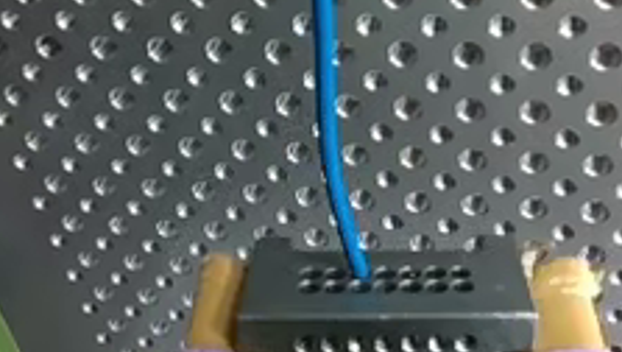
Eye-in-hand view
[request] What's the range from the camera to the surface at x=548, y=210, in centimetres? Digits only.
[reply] 28.0
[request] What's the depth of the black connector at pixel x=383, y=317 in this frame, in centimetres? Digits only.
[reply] 11.3
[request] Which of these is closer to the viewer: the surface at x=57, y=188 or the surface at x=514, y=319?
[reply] surface at x=514, y=319
